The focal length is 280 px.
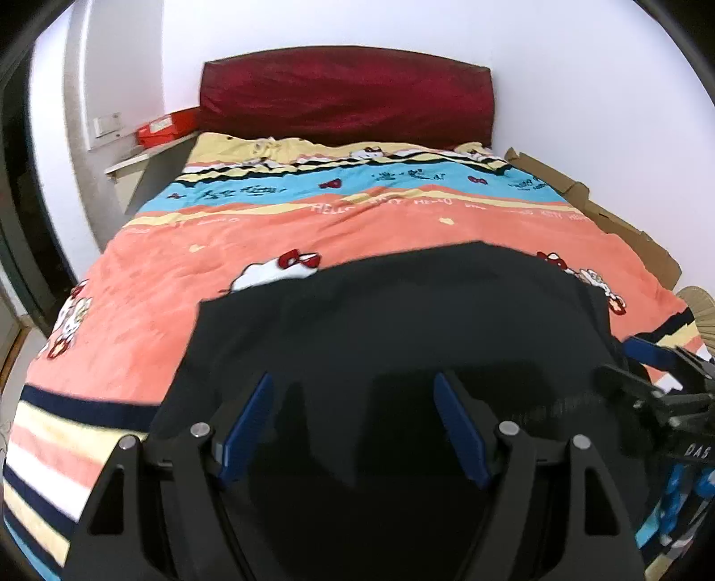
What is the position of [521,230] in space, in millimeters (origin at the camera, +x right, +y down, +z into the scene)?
(423, -178, 585)

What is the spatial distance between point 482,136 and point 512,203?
0.724m

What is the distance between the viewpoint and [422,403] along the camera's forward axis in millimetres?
121

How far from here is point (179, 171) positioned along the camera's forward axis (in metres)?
0.928

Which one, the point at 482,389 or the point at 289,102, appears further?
the point at 289,102

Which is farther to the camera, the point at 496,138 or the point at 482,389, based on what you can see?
the point at 496,138

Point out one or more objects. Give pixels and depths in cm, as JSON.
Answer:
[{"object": "red headboard", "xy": [349, 94], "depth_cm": 95.7}, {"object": "cartoon blanket", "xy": [380, 224], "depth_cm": 54.1}, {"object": "bed", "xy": [148, 286], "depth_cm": 36.0}]

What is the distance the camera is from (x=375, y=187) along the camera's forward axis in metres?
0.711

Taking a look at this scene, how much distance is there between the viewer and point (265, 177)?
0.795 m

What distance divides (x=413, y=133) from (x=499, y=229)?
81.3 centimetres

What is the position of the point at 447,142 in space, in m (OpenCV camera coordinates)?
(0.457, -0.783, 1.139)

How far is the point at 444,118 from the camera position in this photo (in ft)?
3.471

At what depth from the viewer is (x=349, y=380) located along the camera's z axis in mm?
136

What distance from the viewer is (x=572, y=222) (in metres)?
0.622

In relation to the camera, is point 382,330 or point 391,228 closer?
point 382,330

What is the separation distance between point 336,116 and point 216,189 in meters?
0.646

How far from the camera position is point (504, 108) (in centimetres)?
100.2

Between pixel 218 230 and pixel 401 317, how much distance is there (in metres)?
0.513
